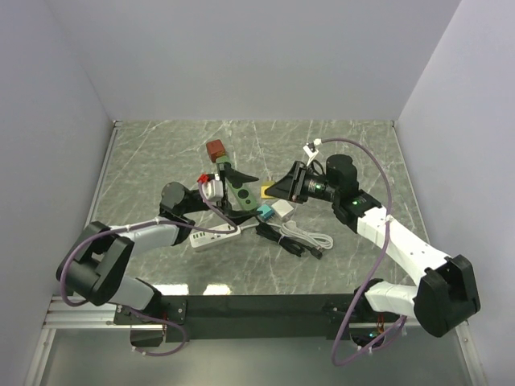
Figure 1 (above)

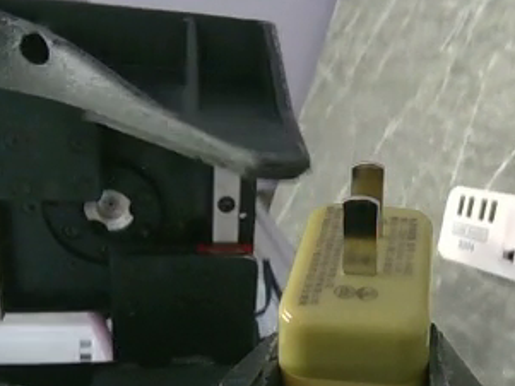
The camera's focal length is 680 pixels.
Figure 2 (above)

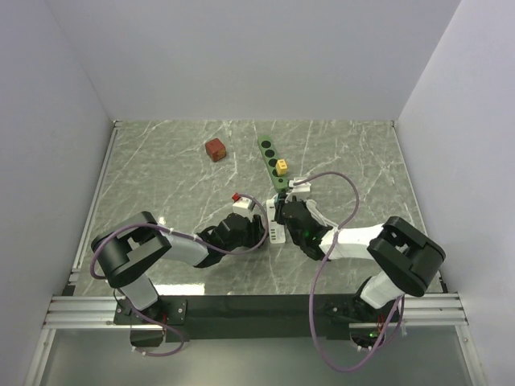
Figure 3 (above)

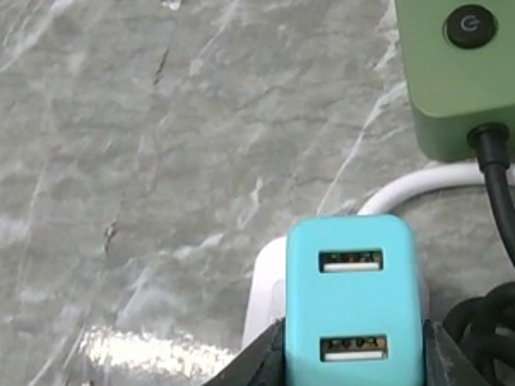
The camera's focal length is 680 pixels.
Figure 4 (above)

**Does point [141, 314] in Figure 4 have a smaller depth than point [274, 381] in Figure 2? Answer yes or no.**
No

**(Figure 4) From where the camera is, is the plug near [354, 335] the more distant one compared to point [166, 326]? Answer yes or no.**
No

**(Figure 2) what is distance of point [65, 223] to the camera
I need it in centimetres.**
24.0 centimeters

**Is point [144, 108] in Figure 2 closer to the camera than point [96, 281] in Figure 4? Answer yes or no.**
Yes

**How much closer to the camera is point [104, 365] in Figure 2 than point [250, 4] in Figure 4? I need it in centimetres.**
5.1 centimeters

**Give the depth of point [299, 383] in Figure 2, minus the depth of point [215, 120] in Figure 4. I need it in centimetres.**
-15.9 centimeters

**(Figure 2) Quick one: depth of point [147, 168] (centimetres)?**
23.8 centimeters

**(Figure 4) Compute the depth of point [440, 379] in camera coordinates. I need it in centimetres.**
10.9 centimeters

